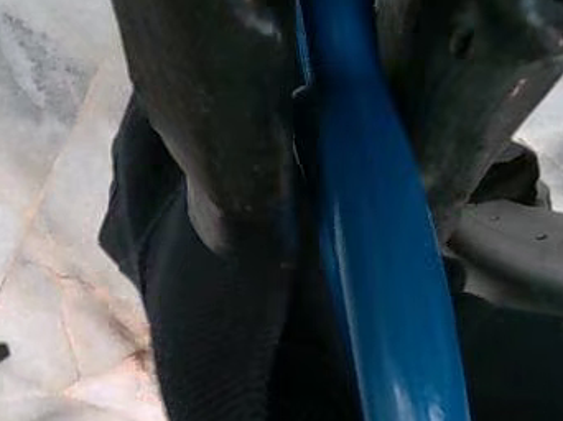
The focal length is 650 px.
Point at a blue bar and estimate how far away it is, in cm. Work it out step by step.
Location: (382, 313)
Endpoints: (338, 311), (449, 288)
Apparent span = √((449 - 338)² + (311 - 288)²) = 113 px
Physical span ≈ 1.1 cm
Depth = focal length × physical span / apparent span = 650 × 1.1 / 113 = 6.3 cm
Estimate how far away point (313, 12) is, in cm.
6.8
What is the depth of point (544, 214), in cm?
33.3
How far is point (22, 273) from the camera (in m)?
0.845
